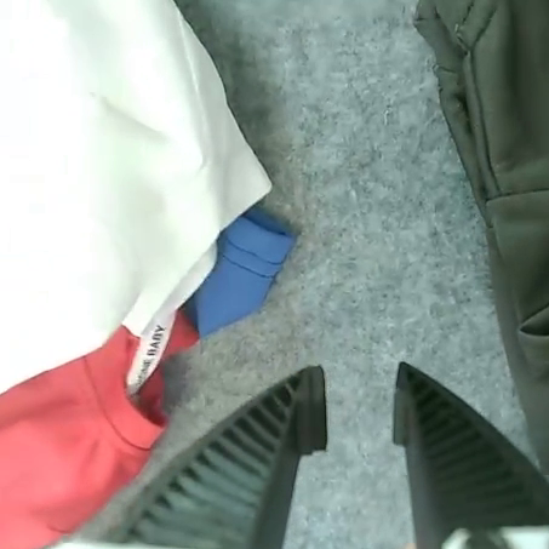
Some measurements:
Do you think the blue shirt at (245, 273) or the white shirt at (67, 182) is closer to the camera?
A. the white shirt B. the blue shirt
A
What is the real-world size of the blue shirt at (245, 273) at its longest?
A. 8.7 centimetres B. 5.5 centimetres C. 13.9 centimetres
B
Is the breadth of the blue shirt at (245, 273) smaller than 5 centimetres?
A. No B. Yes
B
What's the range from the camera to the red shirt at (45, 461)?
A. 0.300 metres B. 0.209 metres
B
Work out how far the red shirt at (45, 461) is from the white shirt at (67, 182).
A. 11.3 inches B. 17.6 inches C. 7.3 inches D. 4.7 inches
D
